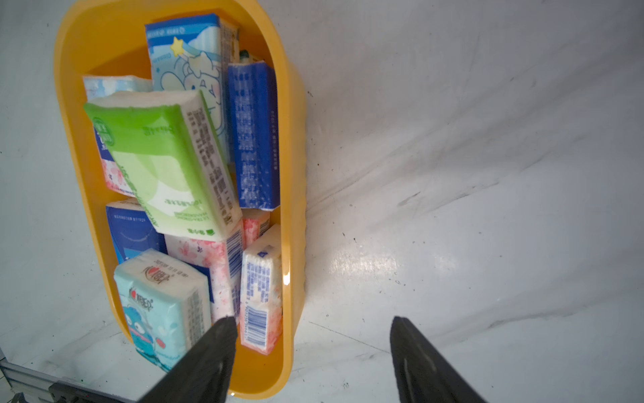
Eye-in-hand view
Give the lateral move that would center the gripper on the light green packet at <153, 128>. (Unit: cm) 7.1 centimeters left
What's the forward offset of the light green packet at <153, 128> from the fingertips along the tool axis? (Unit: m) 0.038 meters
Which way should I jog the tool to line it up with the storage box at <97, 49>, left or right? Left
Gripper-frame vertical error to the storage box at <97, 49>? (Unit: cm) 10.5 centimeters up
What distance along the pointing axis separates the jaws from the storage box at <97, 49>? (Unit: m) 0.107 meters
